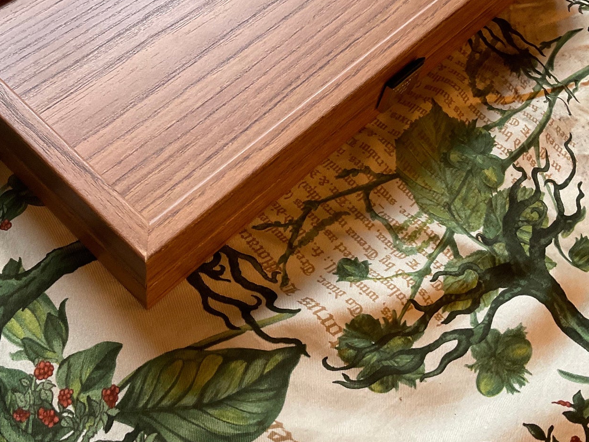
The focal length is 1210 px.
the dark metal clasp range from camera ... 0.66 metres.
